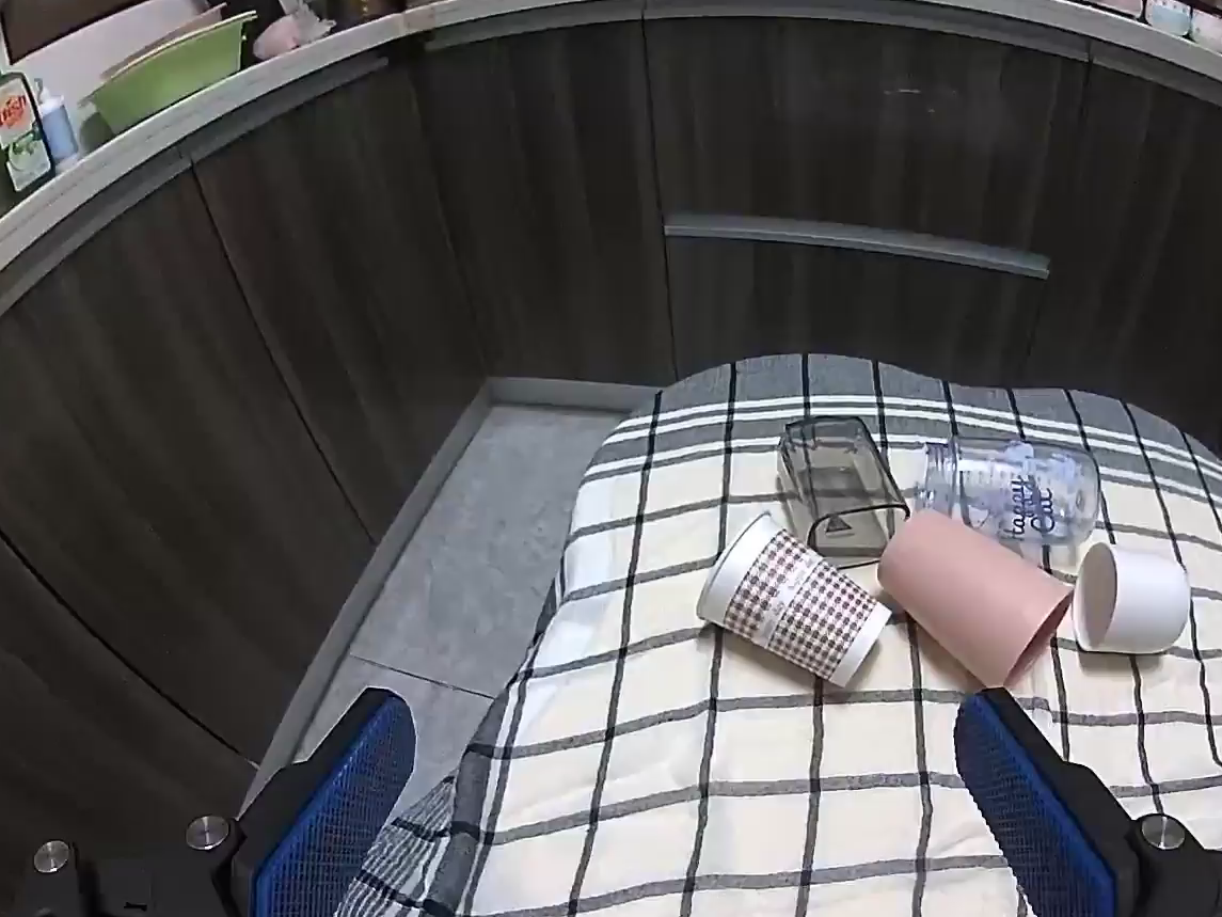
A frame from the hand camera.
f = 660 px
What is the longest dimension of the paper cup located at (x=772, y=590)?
0.094m.
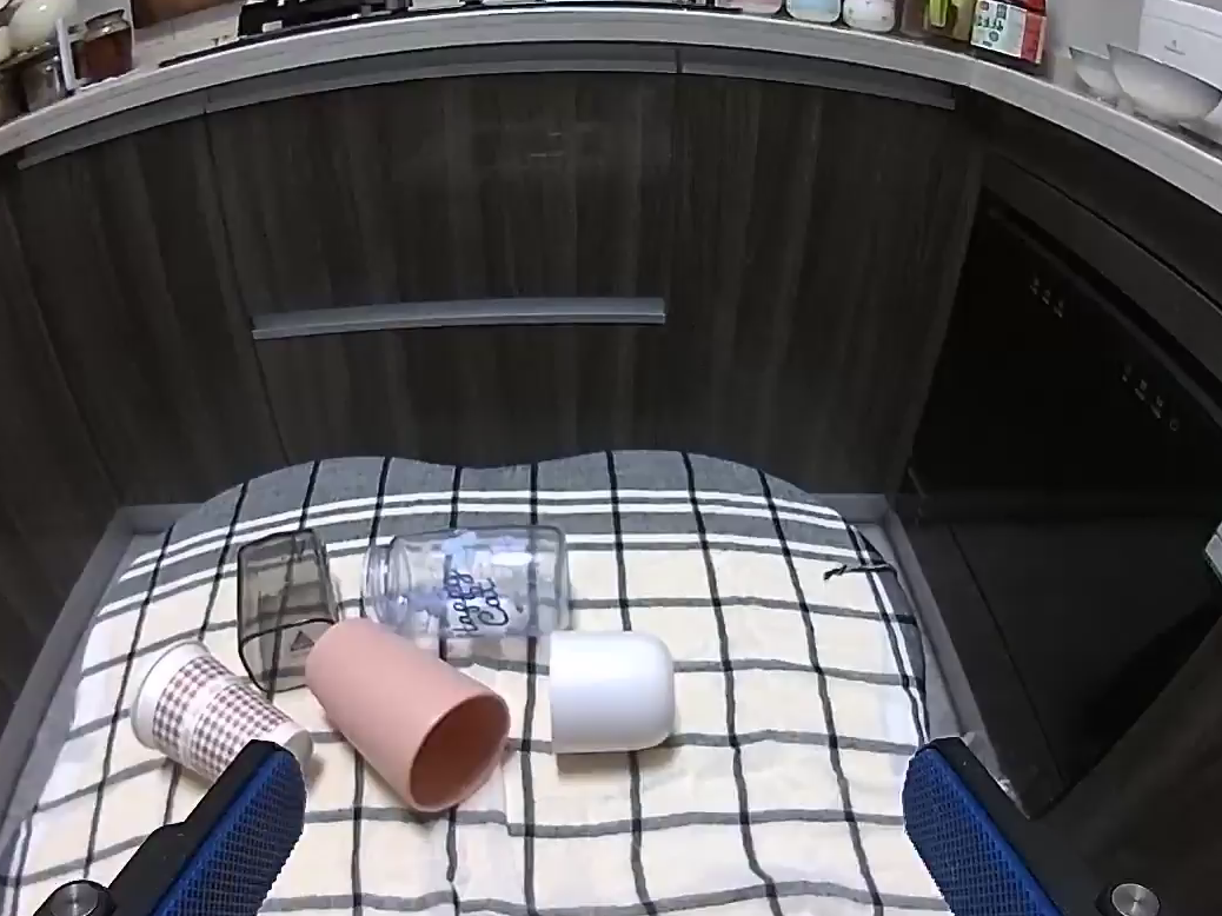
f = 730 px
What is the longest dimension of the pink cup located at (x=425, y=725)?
0.120m.
